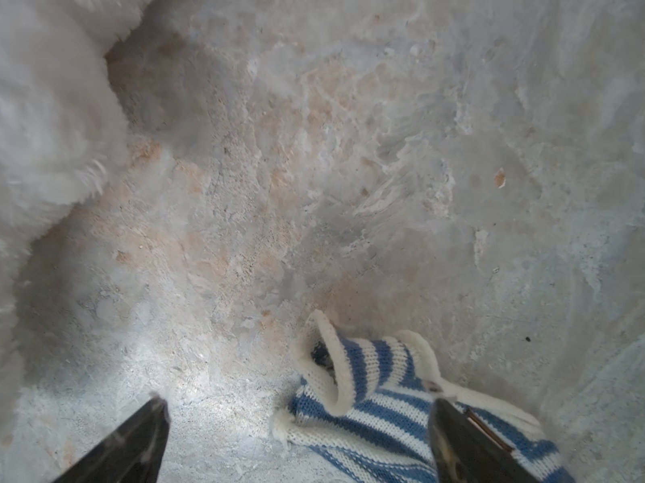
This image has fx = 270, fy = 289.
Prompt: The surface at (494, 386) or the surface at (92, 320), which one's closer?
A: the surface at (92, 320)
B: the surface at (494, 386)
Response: A: the surface at (92, 320)

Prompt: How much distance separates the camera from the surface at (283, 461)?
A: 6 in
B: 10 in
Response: A: 6 in

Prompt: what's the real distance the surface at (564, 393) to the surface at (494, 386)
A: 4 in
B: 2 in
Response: B: 2 in

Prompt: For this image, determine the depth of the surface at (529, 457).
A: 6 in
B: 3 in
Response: A: 6 in

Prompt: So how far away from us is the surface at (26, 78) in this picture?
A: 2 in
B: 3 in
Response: B: 3 in

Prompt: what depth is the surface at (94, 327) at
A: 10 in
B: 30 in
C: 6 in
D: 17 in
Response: C: 6 in

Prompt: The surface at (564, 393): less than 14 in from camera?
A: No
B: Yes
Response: B: Yes

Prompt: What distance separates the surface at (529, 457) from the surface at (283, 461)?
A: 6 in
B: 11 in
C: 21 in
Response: A: 6 in

